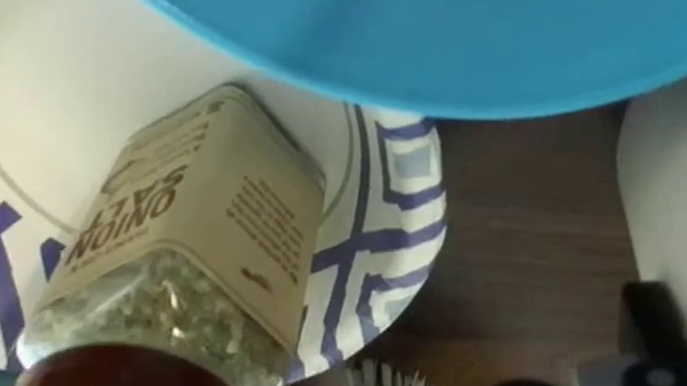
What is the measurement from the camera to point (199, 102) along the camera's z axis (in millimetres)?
248

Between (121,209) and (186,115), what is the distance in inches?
1.48

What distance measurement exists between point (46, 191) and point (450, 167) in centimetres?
11.3

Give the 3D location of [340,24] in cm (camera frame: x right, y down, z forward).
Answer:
(0.0, -3.4, 18.2)

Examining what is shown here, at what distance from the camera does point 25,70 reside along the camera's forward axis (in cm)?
24.9

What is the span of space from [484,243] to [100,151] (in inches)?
4.51

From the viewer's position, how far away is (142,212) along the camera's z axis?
8.32 inches

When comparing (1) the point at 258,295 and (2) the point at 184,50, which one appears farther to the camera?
(2) the point at 184,50

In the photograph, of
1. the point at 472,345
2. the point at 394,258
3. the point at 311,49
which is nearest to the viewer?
the point at 311,49

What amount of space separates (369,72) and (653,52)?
0.056 meters

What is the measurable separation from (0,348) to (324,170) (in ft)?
0.337

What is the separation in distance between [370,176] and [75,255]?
7.6 centimetres

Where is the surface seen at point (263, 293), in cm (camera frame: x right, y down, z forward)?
(-1.7, 2.3, 20.5)

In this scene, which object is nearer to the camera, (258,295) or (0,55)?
(258,295)

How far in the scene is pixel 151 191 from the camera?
21.8 centimetres

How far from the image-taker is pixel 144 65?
0.248 m

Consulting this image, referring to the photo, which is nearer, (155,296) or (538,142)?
(155,296)

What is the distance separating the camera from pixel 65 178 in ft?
0.872

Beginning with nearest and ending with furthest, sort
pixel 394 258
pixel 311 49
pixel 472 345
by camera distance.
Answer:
pixel 311 49 < pixel 394 258 < pixel 472 345

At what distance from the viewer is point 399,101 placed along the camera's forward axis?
17.4cm

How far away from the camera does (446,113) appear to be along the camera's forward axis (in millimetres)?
173

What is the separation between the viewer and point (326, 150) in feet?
0.843

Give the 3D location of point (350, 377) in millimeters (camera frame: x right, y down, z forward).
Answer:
(3, 64, 309)
